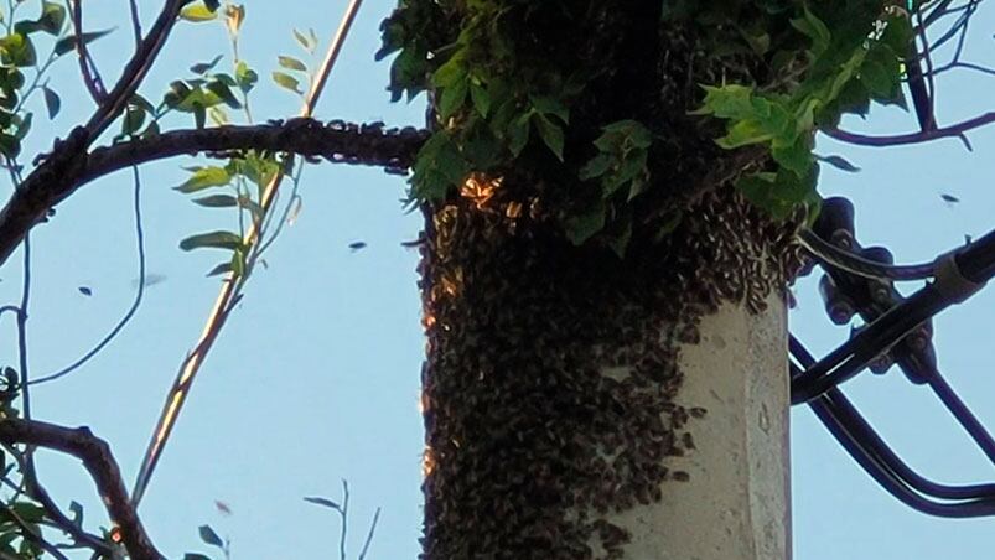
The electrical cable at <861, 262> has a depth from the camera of 7.2 ft.
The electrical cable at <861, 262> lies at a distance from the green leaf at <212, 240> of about 1.9 ft.
